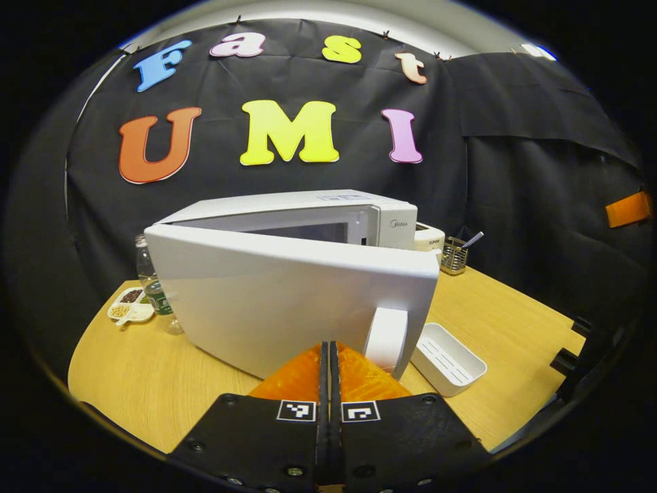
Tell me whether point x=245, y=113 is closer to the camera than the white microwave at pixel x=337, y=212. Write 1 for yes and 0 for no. 0
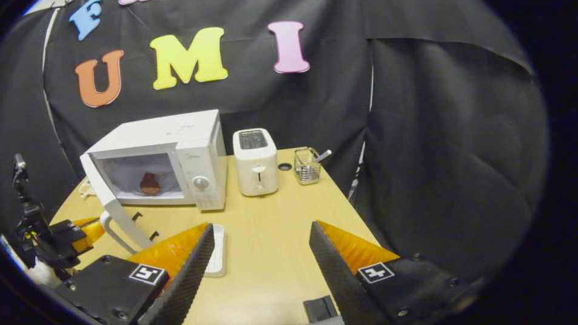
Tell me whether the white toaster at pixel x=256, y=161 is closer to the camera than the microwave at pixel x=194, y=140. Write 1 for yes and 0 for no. 0
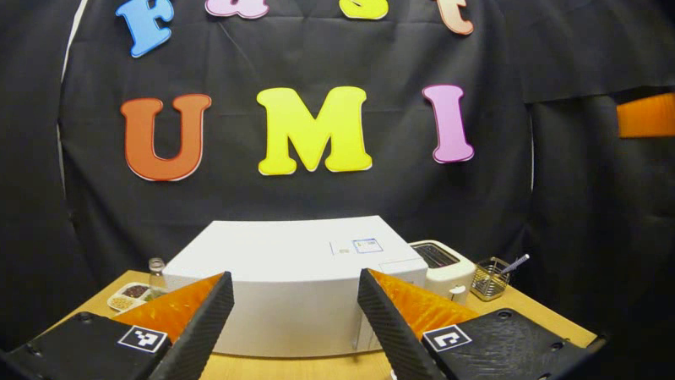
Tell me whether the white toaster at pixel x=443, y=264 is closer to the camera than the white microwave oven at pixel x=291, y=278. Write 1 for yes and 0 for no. 0
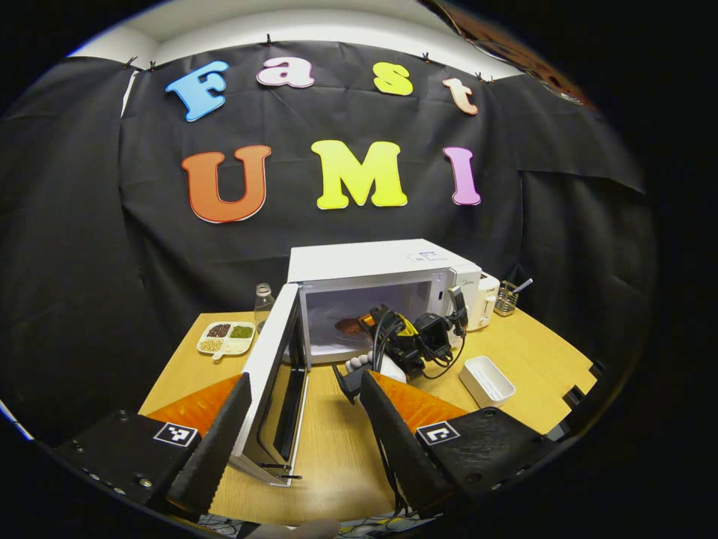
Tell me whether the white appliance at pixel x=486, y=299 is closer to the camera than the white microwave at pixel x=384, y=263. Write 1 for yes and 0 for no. 0
